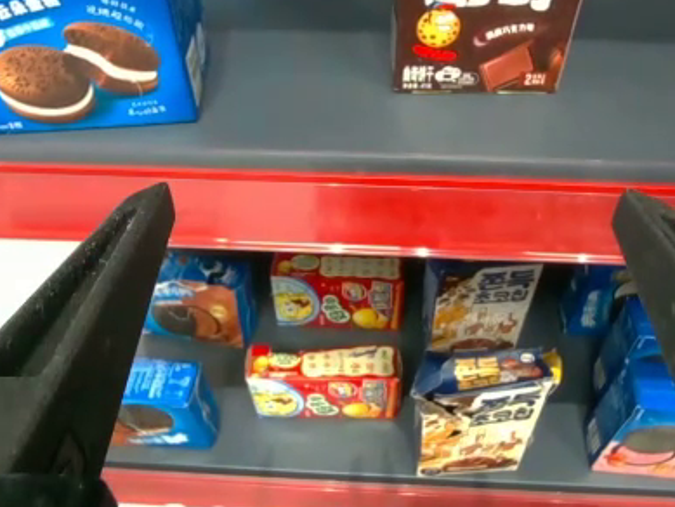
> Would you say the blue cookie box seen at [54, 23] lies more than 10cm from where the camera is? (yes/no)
yes
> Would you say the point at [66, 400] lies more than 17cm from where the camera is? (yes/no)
no
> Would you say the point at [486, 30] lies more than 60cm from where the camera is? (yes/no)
no
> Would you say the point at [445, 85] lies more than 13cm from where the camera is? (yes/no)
yes
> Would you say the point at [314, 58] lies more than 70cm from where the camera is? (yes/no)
no
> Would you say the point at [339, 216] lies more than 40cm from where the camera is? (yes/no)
no
